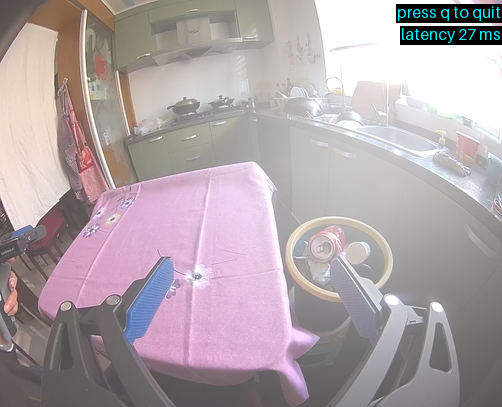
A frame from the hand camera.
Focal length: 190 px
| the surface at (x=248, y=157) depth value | 2.057 meters |
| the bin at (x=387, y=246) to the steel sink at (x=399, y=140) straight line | 0.746 meters |
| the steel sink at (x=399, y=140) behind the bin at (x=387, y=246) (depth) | 0.395 meters |
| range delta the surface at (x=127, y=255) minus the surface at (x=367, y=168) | -0.248 meters |
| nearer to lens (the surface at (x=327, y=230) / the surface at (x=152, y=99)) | The surface at (x=327, y=230) |
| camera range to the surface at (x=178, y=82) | 1.852 meters |
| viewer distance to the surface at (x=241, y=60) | 1.917 meters |
